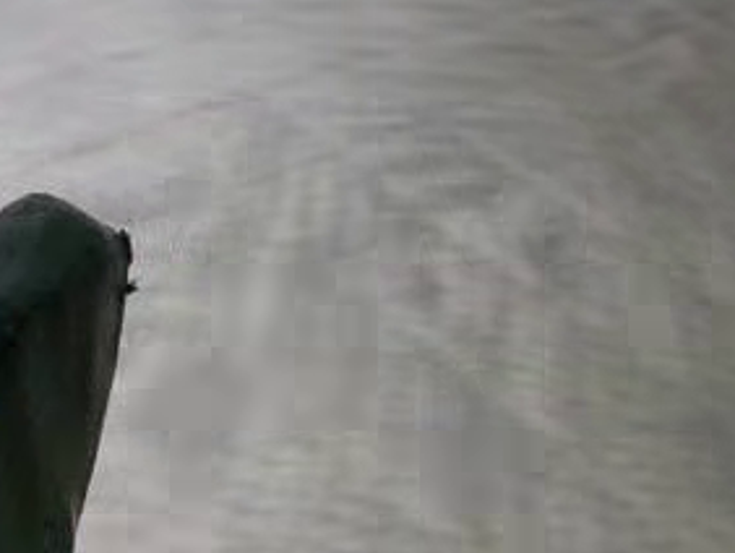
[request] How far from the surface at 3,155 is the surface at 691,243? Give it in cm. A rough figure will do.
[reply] Approximately 47 centimetres.
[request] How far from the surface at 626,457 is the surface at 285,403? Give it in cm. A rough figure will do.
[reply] Approximately 19 centimetres.
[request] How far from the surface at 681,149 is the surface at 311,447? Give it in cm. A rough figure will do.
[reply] Approximately 44 centimetres.
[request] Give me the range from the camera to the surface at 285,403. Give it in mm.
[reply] Roughly 573 millimetres.
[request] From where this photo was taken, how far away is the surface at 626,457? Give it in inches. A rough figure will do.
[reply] The camera is 23 inches from the surface at 626,457.
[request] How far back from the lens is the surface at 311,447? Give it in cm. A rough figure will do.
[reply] I'd estimate 55 centimetres.
